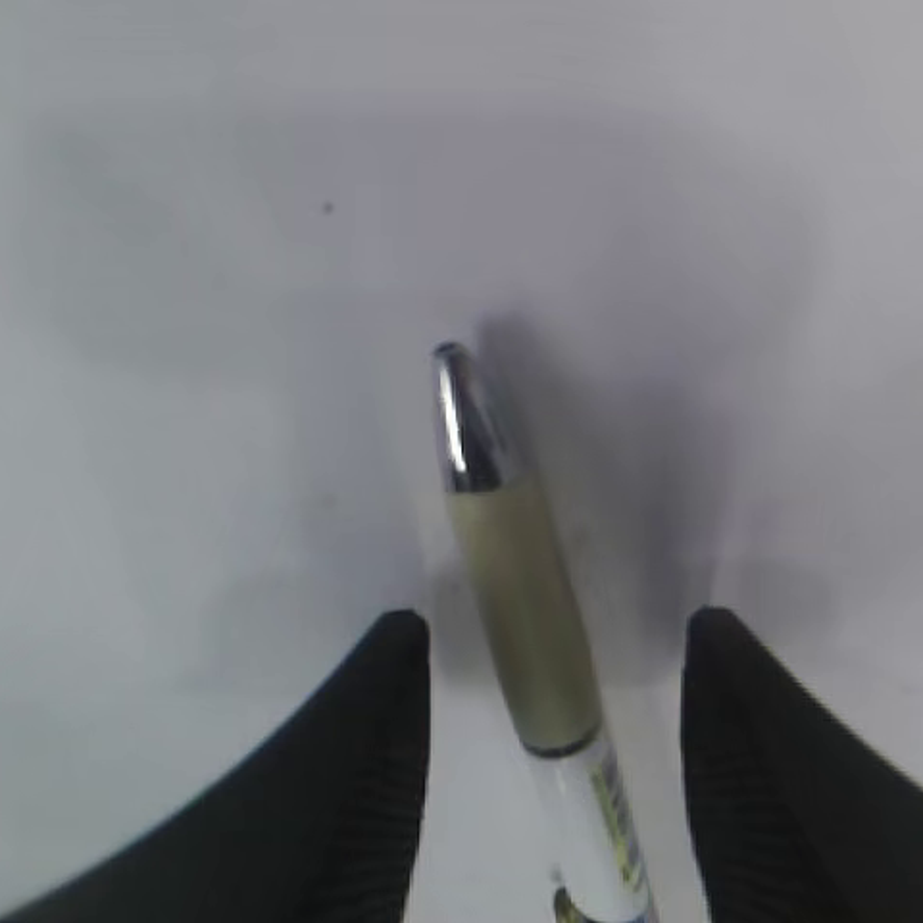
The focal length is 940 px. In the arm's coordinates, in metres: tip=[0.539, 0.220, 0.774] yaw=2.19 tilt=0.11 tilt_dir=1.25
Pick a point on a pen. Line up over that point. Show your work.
Pen: at (502, 558)
Spot straight below the gripper: (558, 679)
Offset right in the picture ≈ -0.007 m
Offset up in the picture ≈ 0.020 m
Picture right, in the arm's axes = (cos(yaw), sin(yaw)) = (cos(2.19), sin(2.19)) = (-0.580, 0.814)
Picture up, in the arm's axes = (-sin(yaw), cos(yaw)) = (-0.814, -0.580)
Move = offset right * picture right + offset up * picture up = -0.007 * (-0.580, 0.814) + 0.020 * (-0.814, -0.580) = (-0.012, -0.017) m
Goal = tip + move = (0.539, 0.220) + (-0.012, -0.017) = (0.527, 0.203) m
Length of the move = sqrt((-0.012)^2 + (-0.017)^2) = 0.021 m
Already lined up (within 0.02 m)? 0.021 >= 0.02, so no
